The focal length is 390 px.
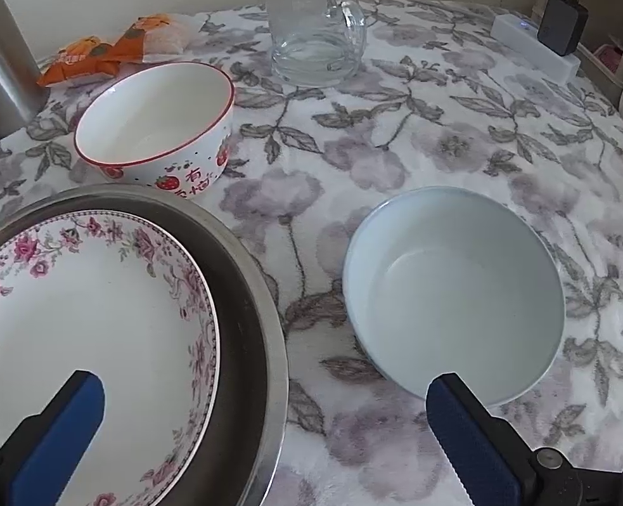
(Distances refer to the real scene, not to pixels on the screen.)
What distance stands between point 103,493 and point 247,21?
1.586 feet

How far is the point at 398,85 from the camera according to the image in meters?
0.331

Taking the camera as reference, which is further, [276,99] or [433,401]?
[276,99]

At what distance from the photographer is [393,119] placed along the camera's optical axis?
301mm

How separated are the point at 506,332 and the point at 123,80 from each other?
0.309m

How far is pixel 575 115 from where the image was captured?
0.325 m

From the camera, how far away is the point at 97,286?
0.199 metres

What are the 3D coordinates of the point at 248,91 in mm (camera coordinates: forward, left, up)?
(314, 51, 140)

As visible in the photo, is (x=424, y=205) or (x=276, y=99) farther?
(x=276, y=99)

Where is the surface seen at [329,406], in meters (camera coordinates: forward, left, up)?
(0.190, -0.011, -0.078)

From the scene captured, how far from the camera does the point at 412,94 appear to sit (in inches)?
12.80

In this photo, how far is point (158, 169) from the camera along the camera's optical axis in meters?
0.212

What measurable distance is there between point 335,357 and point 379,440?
0.167 feet

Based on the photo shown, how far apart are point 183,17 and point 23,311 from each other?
1.185ft

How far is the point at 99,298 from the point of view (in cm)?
19.6

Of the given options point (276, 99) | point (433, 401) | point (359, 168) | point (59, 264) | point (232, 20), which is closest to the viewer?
point (433, 401)

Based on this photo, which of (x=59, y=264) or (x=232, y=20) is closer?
(x=59, y=264)

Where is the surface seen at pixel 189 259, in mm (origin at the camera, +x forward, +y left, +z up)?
(176, 57, -3)

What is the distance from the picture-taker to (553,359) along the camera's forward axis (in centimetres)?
14.7

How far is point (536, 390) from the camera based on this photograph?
19.0 cm

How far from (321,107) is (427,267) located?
17.3 centimetres

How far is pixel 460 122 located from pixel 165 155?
240 mm

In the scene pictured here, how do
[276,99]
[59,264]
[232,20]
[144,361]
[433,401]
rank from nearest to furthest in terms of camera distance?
[433,401], [144,361], [59,264], [276,99], [232,20]
